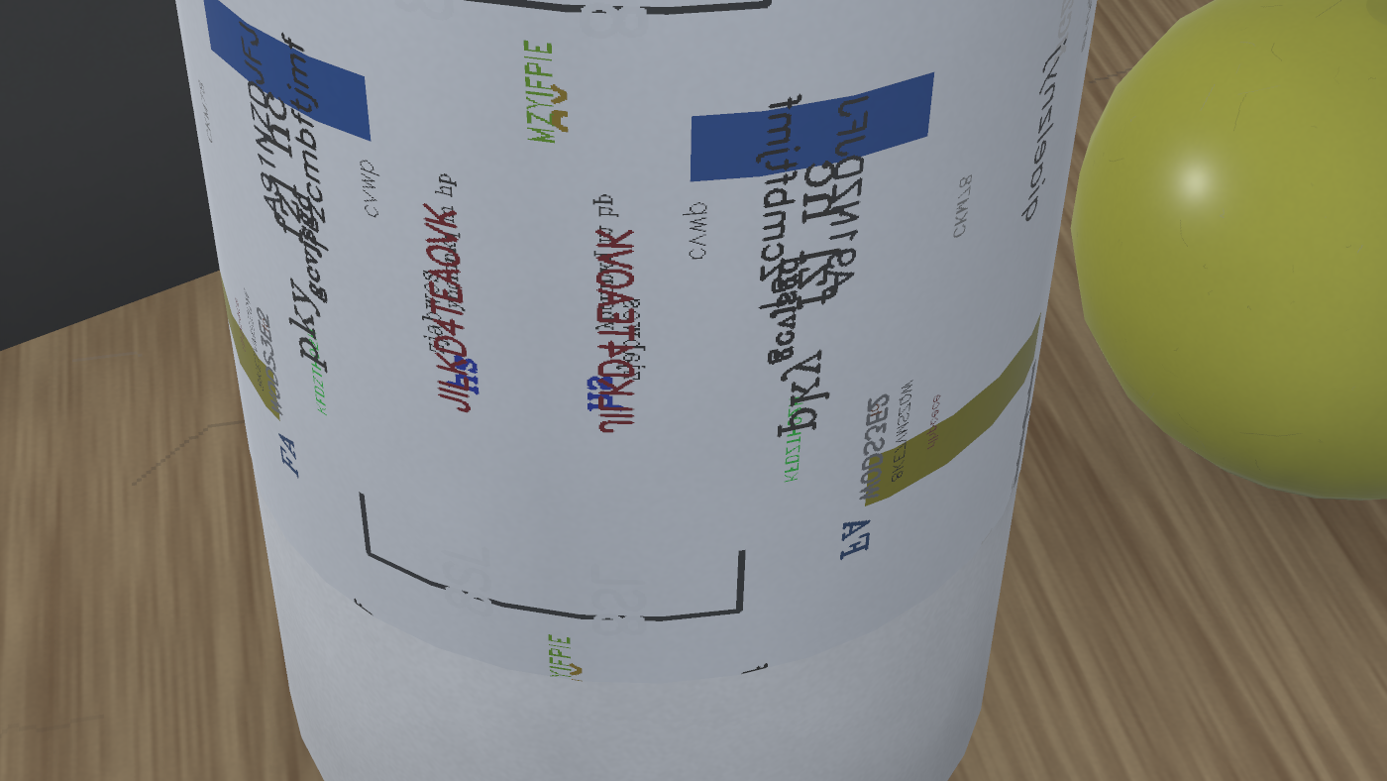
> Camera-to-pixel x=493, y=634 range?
It's 0.202 meters away.
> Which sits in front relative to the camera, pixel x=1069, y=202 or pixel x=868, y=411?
Pixel x=868, y=411 is in front.
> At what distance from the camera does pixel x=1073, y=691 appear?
Around 0.256 meters.
